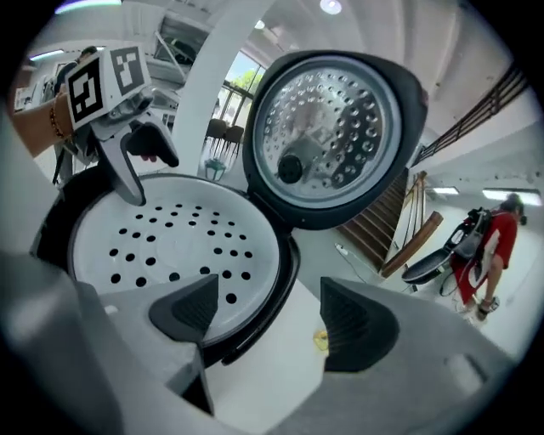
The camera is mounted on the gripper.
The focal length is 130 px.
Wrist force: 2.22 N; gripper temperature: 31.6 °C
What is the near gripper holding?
The near gripper's jaws are open and hold nothing.

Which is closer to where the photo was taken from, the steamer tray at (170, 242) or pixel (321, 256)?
The steamer tray at (170, 242).

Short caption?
Gripper at an open rice cooker

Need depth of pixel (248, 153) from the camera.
241 mm.

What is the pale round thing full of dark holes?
A steamer tray

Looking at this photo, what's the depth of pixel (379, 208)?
2250 mm.

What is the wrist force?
The wrist force is 2.22 N.

